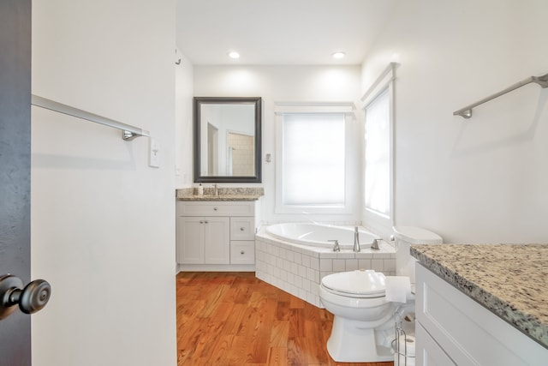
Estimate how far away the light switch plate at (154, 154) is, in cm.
109.9
